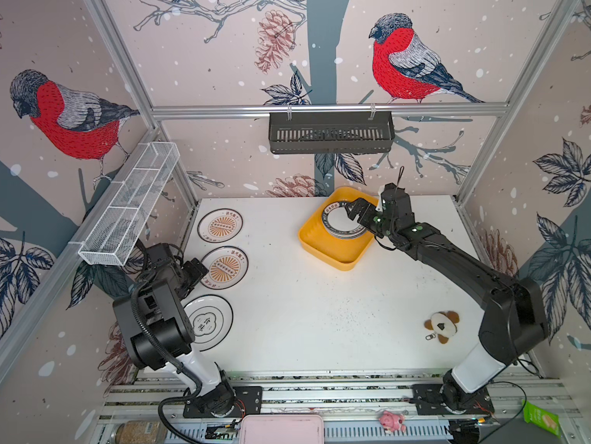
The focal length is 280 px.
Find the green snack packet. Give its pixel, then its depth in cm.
(550, 422), 70.3 cm
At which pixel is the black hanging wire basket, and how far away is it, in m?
(288, 133), 0.951 m
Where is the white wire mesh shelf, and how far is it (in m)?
(130, 198), 0.808 m
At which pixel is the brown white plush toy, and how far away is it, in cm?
(443, 324), 84.4 cm
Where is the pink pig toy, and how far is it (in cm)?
(391, 422), 69.0 cm
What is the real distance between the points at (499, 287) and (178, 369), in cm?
58.3
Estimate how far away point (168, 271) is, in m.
0.65
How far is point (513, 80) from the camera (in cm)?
88.7
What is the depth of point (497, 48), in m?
0.83
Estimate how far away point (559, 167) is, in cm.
74.9
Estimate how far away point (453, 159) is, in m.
1.12
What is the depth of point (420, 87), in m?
0.92
